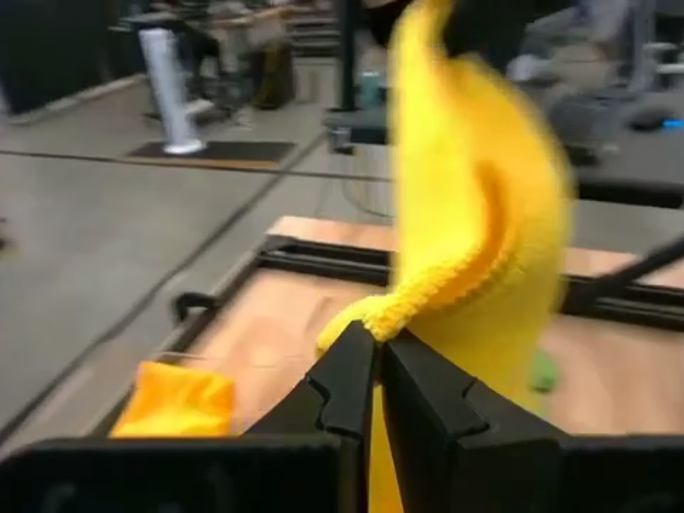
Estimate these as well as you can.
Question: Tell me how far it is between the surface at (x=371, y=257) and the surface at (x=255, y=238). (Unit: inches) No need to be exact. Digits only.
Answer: 72

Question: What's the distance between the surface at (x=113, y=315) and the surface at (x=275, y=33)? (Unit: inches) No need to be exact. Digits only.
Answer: 115

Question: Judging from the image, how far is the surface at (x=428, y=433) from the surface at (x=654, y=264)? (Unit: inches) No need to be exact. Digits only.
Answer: 25

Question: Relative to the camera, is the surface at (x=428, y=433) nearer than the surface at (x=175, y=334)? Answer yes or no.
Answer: Yes

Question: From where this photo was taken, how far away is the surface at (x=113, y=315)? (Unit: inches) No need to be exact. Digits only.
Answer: 81

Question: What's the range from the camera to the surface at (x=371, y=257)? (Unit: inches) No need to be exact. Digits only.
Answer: 31

